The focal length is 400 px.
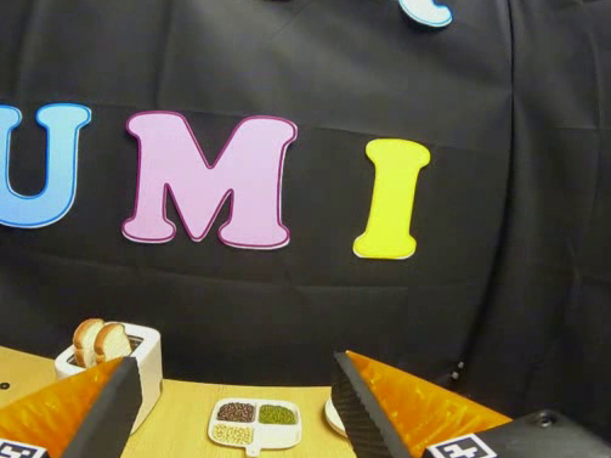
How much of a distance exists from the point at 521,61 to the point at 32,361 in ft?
4.991

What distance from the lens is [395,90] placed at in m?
0.842

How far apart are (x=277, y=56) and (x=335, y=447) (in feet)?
2.875

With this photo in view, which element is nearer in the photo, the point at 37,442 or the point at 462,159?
the point at 37,442

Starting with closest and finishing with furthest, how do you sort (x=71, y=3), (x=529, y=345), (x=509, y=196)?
(x=71, y=3) → (x=529, y=345) → (x=509, y=196)

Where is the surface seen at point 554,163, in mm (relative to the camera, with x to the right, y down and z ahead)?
(642, -160, 829)

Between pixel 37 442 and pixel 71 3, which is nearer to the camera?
pixel 37 442

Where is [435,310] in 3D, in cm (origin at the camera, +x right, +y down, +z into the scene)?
(34.1, 24.2, 95.5)

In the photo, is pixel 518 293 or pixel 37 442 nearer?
pixel 37 442

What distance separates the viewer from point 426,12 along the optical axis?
82.7 cm

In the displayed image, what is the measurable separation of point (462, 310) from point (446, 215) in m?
0.302

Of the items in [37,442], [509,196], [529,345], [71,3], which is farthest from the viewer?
[509,196]

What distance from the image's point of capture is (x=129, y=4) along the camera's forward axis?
2.229ft

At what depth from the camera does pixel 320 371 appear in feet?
2.983

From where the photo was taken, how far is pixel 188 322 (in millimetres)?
827

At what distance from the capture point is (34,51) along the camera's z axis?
25.32 inches

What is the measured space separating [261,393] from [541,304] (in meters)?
0.696

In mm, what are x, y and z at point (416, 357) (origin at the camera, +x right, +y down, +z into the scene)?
(306, 392, 968)

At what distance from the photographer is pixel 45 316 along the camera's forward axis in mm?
759

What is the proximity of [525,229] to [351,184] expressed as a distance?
0.496m

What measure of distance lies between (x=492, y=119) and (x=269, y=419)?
939 mm

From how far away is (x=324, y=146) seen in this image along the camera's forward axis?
82.6 centimetres

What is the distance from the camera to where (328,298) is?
34.67 inches
